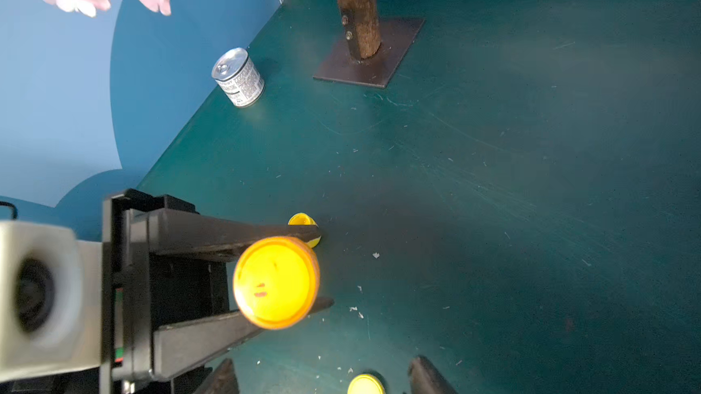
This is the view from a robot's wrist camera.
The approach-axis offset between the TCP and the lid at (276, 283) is 0.020 m.
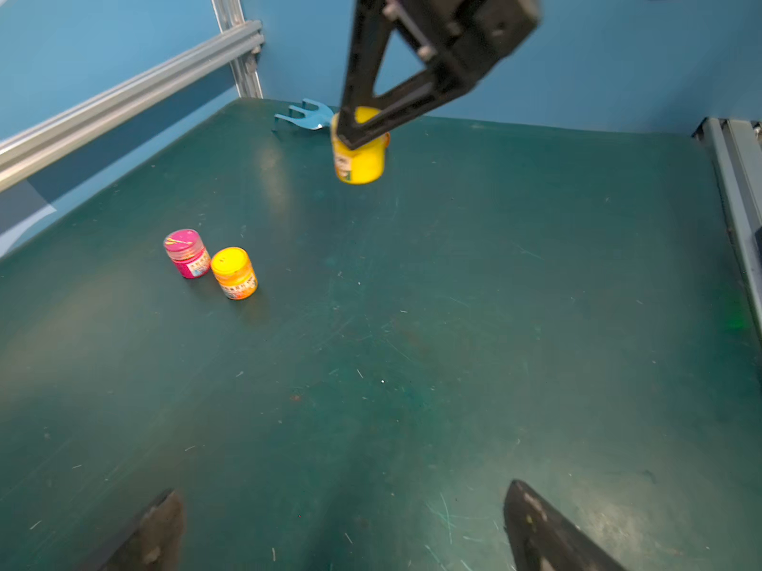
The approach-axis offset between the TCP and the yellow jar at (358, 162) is 0.160 m.
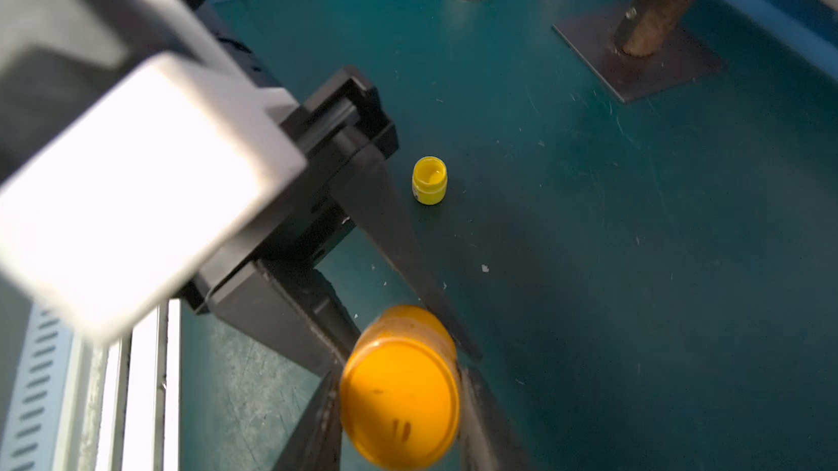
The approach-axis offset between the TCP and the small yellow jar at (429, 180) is 0.231 m.
